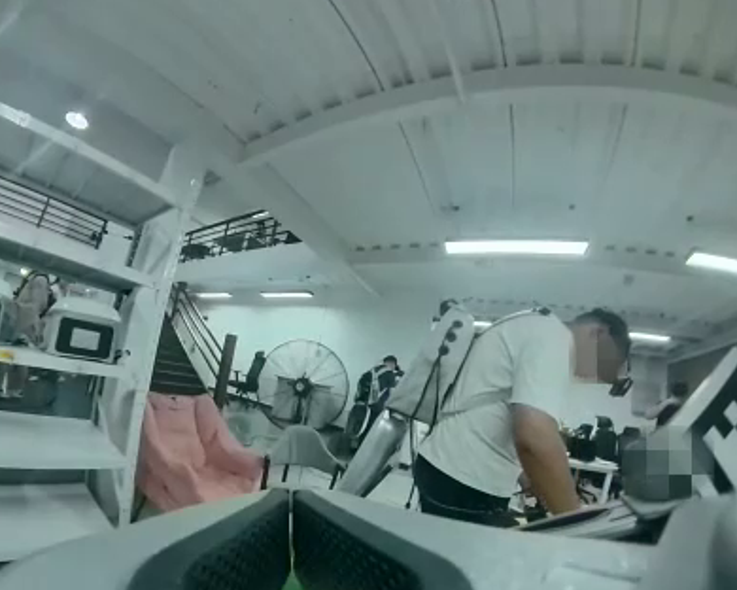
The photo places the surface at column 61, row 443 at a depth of 0.67 m.
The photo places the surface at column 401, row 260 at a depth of 3.73 m.
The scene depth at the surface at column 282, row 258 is 4.48 m.
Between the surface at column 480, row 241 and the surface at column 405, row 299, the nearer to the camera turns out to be the surface at column 480, row 241.
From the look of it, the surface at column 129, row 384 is 1.14 m from the camera.
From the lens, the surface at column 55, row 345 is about 0.65 m away.
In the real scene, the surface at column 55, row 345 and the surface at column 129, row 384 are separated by 0.61 m, point to point.
